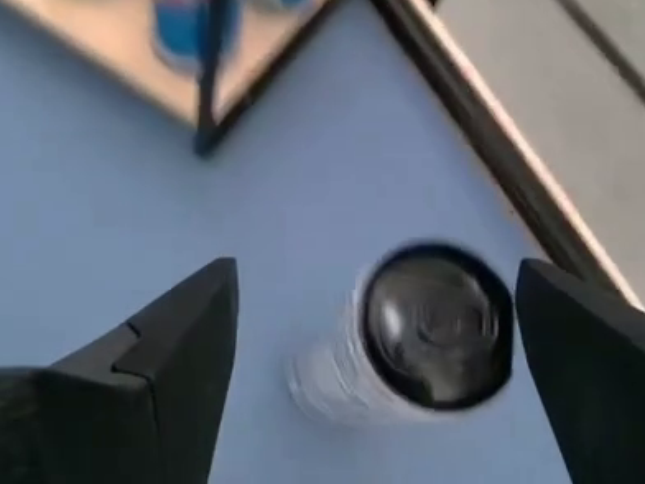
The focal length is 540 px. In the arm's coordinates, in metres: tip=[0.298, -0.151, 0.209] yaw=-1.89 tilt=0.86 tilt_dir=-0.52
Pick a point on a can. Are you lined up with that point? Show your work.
Can: at (412, 364)
Going straight down, the gripper lands at: (274, 399)
Offset right in the image ≈ 0.022 m
Offset up in the image ≈ -0.007 m, ignoring height (the point only appears above the landing spot because of the viewpoint)
Image right, in the arm's axes = (cos(yaw), sin(yaw)) = (cos(-1.89), sin(-1.89)) = (-0.314, -0.949)
Image up, in the arm's axes = (-sin(yaw), cos(yaw)) = (0.949, -0.314)
Move = offset right × image right + offset up × image up = 0.022 × (-0.314, -0.949) + (-0.007) × (0.949, -0.314) = (-0.014, -0.019) m
Goal = tip + move = (0.298, -0.151) + (-0.014, -0.019) = (0.284, -0.170) m
Distance to move = √((-0.014)² + (-0.019)²) = 0.024 m
Lined up (within 0.02 m)? 0.024 ≥ 0.02, so no
